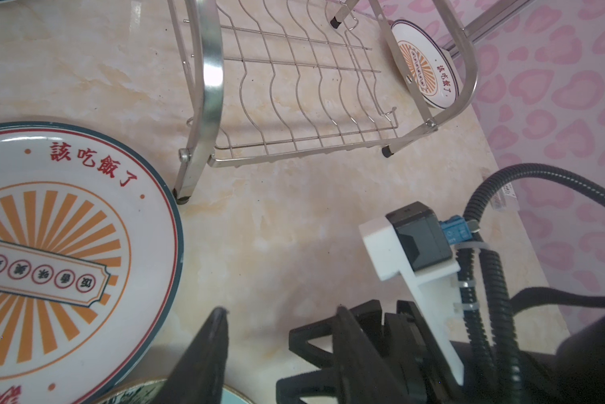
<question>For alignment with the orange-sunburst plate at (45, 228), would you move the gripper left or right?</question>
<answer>left</answer>
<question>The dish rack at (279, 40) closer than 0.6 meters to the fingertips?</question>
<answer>yes</answer>
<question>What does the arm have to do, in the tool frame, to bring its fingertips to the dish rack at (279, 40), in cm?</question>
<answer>0.6 centimeters right, 7.0 centimeters up, 35.7 centimeters forward</answer>
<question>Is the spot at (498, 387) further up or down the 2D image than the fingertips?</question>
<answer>down</answer>
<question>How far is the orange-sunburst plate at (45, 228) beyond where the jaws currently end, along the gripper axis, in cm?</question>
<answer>about 9.1 centimeters</answer>
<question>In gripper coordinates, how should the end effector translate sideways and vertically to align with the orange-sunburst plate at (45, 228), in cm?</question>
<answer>16.1 centimeters left, 3.0 centimeters down</answer>
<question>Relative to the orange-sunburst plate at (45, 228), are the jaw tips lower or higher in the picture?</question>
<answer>lower</answer>
